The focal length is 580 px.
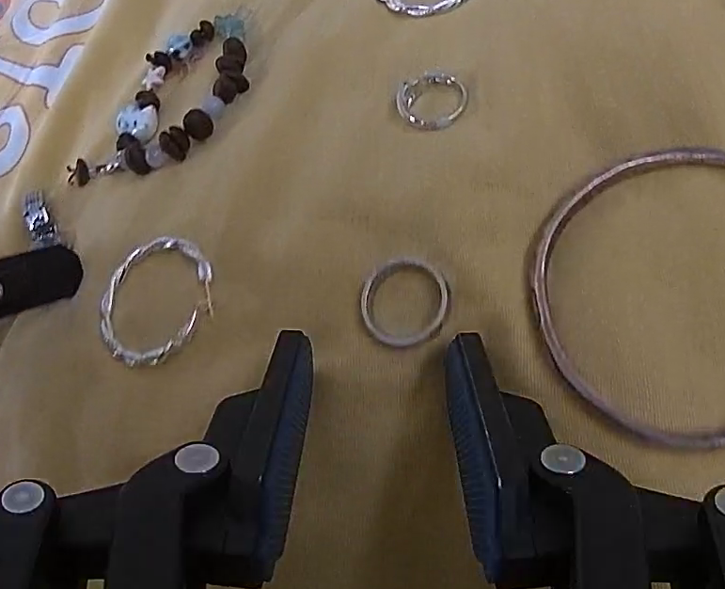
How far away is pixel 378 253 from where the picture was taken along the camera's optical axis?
136mm

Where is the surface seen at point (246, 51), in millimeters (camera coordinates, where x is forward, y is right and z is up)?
(191, -42, 86)

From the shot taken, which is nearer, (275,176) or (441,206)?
(441,206)

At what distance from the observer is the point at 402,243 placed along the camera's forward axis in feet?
0.442

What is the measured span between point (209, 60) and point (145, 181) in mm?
55

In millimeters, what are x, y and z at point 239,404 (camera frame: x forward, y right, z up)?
(100, -22, -20)

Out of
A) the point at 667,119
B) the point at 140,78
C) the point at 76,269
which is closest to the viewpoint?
the point at 667,119

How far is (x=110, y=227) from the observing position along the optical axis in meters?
0.177

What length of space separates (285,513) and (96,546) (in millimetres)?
29

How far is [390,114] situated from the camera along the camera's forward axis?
152 millimetres

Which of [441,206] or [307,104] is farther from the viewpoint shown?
[307,104]

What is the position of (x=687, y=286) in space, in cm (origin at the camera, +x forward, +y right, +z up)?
(10.4, 6.5, 0.0)

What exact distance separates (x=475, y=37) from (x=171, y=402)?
5.07 inches

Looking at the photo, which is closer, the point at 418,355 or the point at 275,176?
the point at 418,355

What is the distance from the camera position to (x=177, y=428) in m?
0.135

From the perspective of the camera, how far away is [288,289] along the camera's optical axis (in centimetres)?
14.1

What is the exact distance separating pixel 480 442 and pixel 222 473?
39 millimetres

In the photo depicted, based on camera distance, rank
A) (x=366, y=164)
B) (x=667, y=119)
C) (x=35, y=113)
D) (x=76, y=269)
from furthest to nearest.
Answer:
(x=35, y=113), (x=76, y=269), (x=366, y=164), (x=667, y=119)

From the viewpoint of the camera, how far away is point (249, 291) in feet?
0.478

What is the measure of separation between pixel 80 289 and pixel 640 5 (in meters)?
0.188

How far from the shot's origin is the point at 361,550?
10.9cm

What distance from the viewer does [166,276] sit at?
158mm

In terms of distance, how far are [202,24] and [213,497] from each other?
189mm
